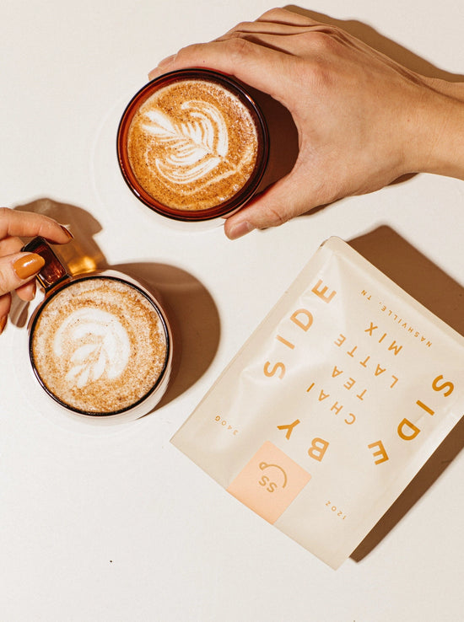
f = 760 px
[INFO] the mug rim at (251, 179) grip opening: 3in
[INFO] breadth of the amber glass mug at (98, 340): 3in
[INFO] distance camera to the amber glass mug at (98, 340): 18in
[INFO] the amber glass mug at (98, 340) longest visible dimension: 5in
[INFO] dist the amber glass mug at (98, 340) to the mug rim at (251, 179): 5in
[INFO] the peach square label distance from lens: 18in
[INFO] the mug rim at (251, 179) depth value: 17in
